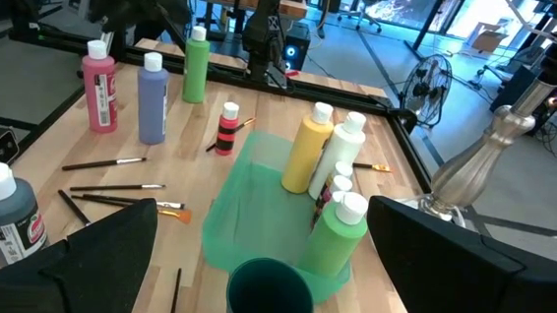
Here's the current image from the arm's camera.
what's the forward distance to the yellow bottle from the fingertips along the gripper's pointing direction
=> 14.4 inches
The yellow bottle sideways from the fingers: how far?
=> 3.9 inches to the right
